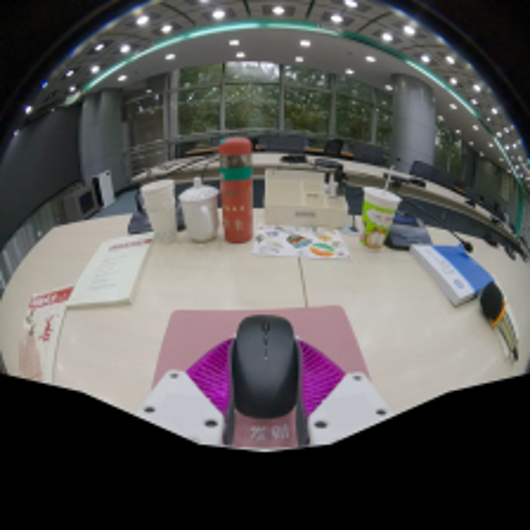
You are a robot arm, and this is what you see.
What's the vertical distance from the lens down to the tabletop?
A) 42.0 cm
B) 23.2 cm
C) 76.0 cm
B)
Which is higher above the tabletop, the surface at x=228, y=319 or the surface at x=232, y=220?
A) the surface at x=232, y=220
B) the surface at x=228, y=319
A)
